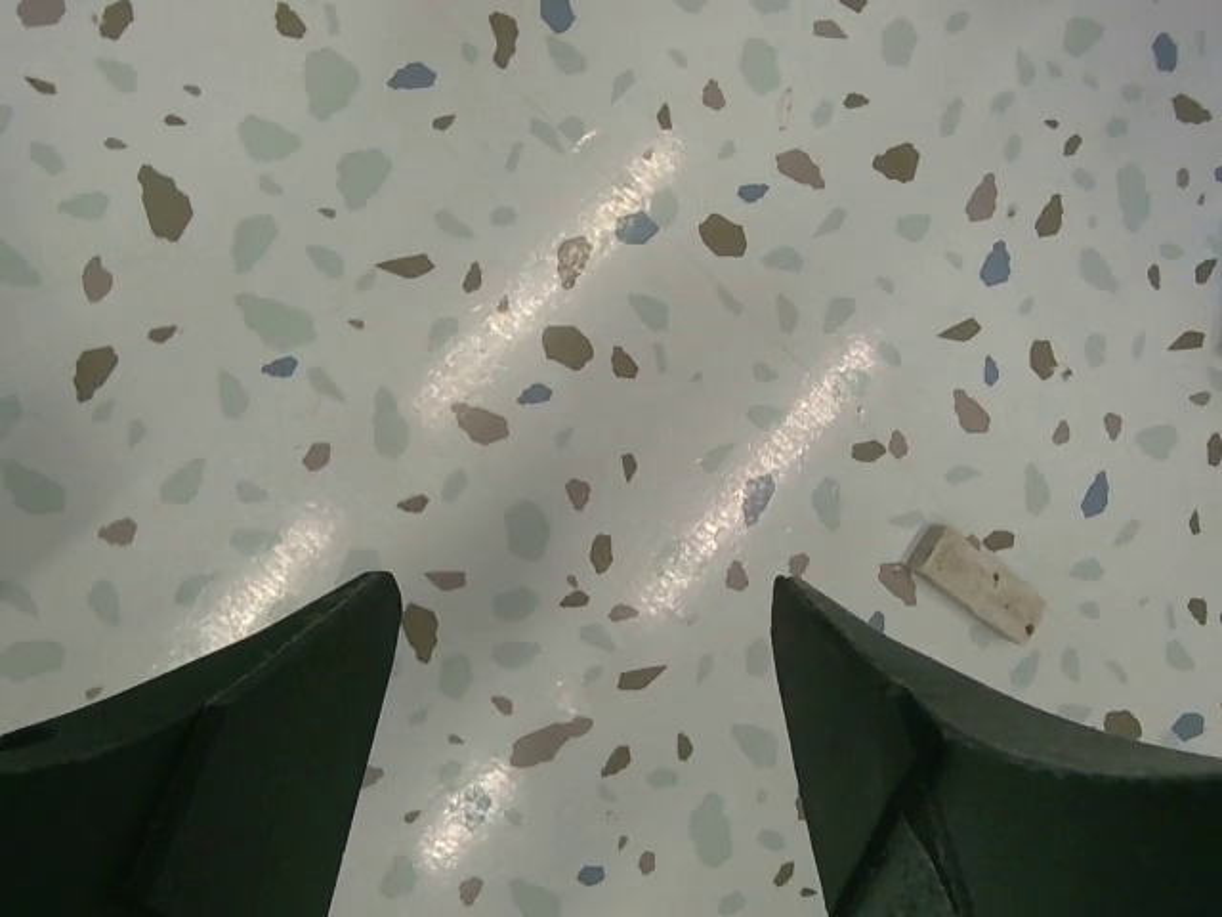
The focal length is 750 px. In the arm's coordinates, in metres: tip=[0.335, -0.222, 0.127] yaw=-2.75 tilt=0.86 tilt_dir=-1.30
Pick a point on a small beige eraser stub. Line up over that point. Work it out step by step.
Small beige eraser stub: pixel (976, 579)
Going straight down, the gripper lands at: (549, 538)
Offset right in the image ≈ 0.160 m
Offset up in the image ≈ -0.018 m
Image right, in the arm's axes = (cos(yaw), sin(yaw)) = (cos(-2.75), sin(-2.75)) = (-0.924, -0.382)
Image up, in the arm's axes = (-sin(yaw), cos(yaw)) = (0.382, -0.924)
Move = offset right × image right + offset up × image up = 0.160 × (-0.924, -0.382) + (-0.018) × (0.382, -0.924) = (-0.155, -0.044) m
New position = tip + move = (0.335, -0.222) + (-0.155, -0.044) = (0.180, -0.266) m
Distance to move = √((-0.155)² + (-0.044)²) = 0.161 m
Lined up to begin with (within 0.02 m)? 0.161 ≥ 0.02, so no
